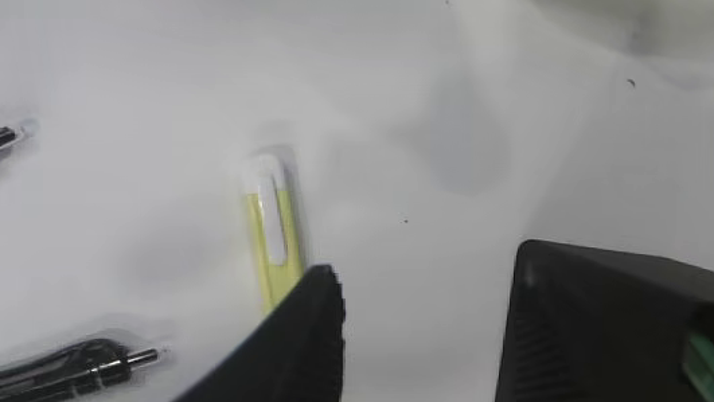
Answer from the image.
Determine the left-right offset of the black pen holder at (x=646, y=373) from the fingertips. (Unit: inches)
Right 1.0 inches.
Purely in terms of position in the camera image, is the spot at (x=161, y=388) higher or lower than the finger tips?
Lower.
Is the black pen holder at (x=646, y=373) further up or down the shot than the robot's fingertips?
Down.
